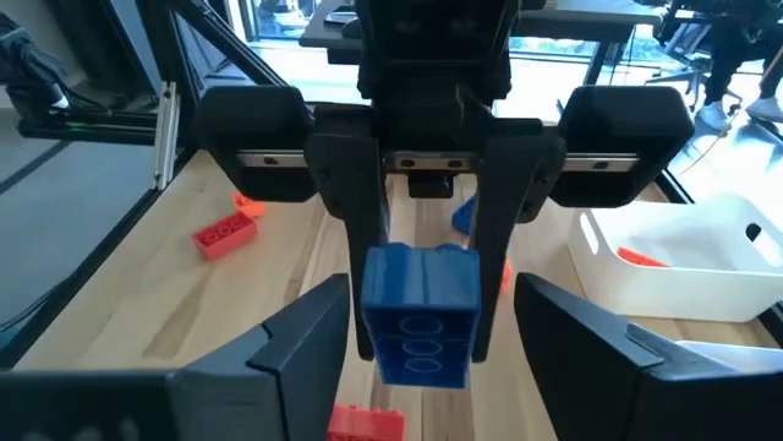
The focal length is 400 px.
| the blue block at x=420, y=283 offset left or right | 5mm to the left |
| TCP to the orange block at x=251, y=210 along tool axis | 372mm |
| tool tip to the red block at x=229, y=233 along axis | 326mm |
| the orange block at x=251, y=210 lateral side | left |
| the red block at x=229, y=233 left-right relation to gripper | left |
